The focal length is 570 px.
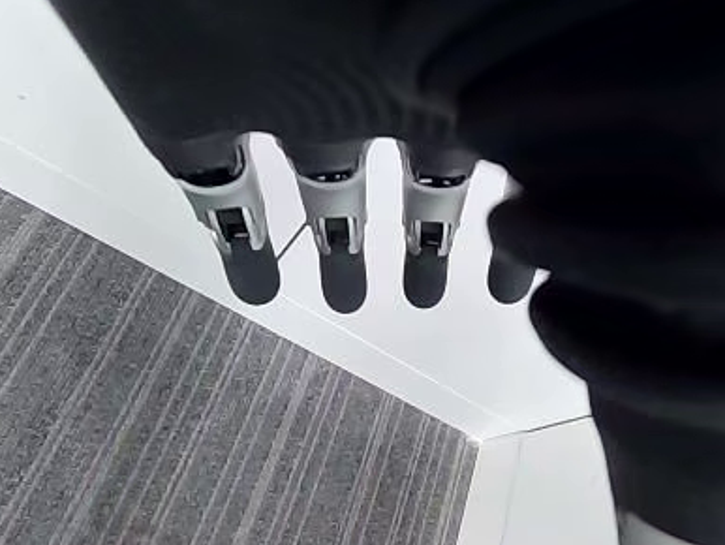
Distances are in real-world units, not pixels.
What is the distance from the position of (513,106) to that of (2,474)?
601 millimetres

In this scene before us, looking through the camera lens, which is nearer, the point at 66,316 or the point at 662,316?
the point at 662,316

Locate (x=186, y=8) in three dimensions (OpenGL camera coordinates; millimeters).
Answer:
(-18, 27, -67)

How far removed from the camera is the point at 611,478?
0.072 meters

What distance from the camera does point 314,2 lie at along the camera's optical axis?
0.063 m

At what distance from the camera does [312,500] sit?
61.6 centimetres

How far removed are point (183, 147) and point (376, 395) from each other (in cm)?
60.9

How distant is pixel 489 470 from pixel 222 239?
627mm

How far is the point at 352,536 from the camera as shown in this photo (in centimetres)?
61.9

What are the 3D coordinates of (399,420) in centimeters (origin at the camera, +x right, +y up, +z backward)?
(4.4, -18.2, -69.0)

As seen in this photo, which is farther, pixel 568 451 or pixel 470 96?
pixel 568 451

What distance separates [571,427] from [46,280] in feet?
1.838

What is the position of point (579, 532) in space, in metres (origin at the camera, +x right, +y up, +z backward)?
(0.216, -0.260, -0.520)

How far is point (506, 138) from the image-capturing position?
0.204ft

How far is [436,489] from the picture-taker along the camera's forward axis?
67.6 centimetres

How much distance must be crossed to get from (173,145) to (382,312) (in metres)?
0.488

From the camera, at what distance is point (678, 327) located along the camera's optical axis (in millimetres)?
56

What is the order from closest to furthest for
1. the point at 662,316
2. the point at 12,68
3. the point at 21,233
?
the point at 662,316 < the point at 12,68 < the point at 21,233

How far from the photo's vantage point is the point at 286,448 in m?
0.625

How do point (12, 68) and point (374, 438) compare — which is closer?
point (12, 68)

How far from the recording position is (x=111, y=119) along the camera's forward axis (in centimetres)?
49.4

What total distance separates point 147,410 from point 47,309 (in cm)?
13.0

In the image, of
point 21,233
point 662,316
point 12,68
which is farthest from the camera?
point 21,233
